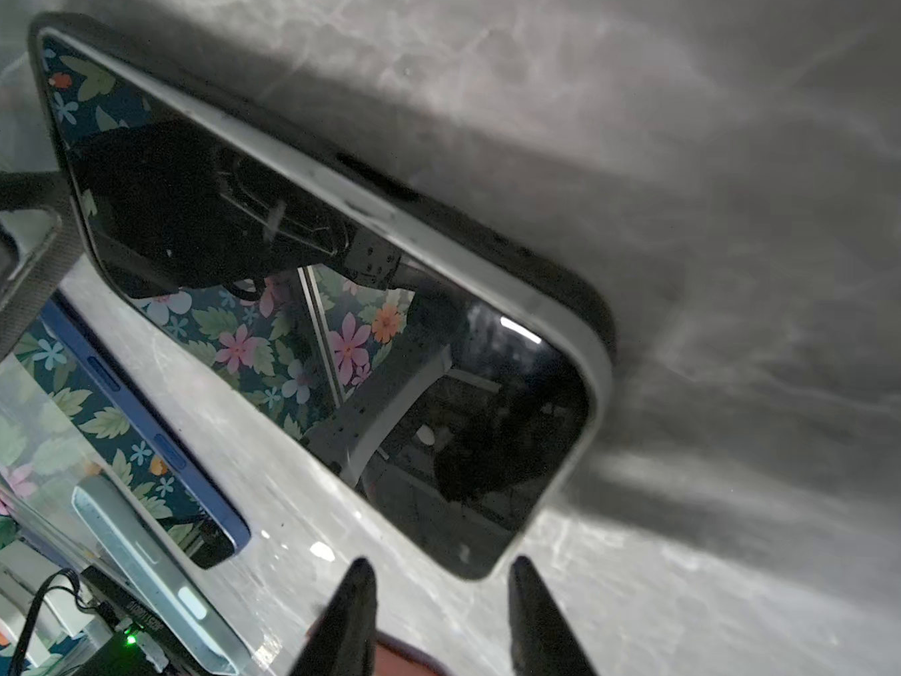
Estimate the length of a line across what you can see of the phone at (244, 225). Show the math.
True span ≈ 14.6 cm
Edge pixels: (37, 72), (571, 466)
Apparent span = √((571 − 37)² + (466 − 72)²) = 664 px
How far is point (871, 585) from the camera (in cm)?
7.6
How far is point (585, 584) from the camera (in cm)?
10.9
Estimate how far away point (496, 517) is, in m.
0.092
